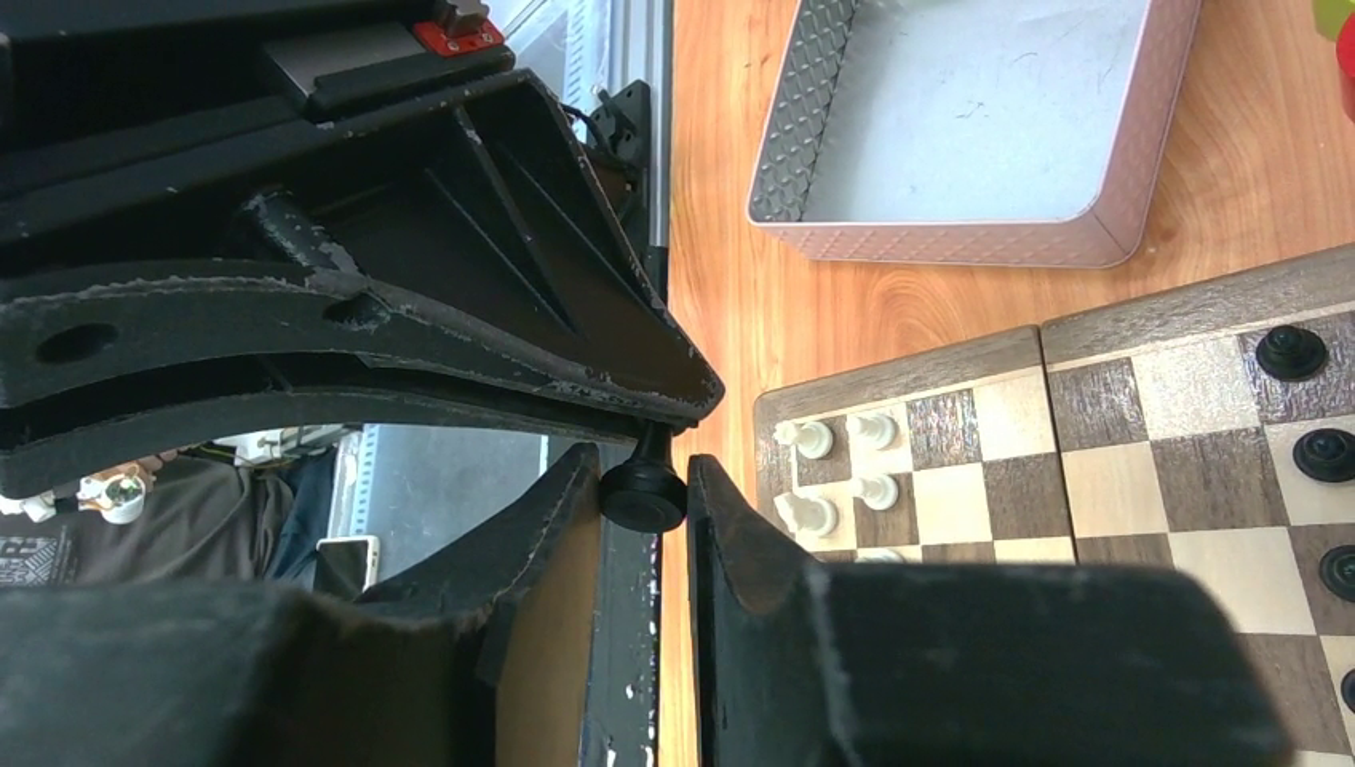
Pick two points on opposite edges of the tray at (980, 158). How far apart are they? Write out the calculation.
Actual size ≈ 18.1 cm
Opposite edges: (764, 133), (1165, 133)
Size in the image = 1165 - 764 = 401 px
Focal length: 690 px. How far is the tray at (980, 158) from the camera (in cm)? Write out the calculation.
Depth = focal length * actual size / size in the image = 690 * 18.1 / 401 = 31.1 cm
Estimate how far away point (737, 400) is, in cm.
40.6
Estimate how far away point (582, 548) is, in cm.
12.8
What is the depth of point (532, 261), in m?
0.131
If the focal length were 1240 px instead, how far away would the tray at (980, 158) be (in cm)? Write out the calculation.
Depth = focal length * actual size / size in the image = 1240 * 18.1 / 401 = 56.0 cm
